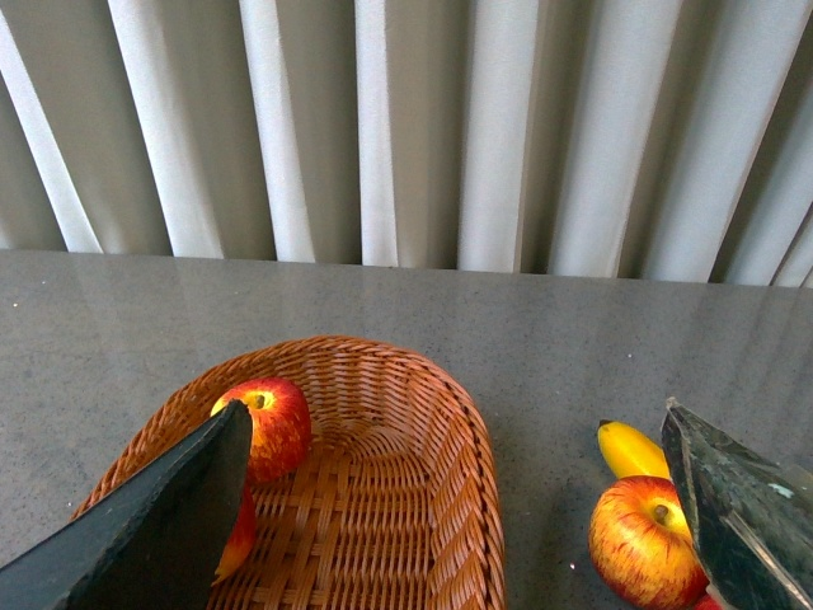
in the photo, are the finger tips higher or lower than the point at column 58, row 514 higher
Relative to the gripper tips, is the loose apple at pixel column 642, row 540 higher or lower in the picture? lower
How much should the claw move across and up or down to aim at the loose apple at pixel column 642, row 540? 4.9 in right and 7.2 in down
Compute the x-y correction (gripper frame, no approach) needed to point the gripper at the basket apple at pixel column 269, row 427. 3.9 in left and 6.5 in down
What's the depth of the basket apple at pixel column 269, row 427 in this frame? 13.3 in
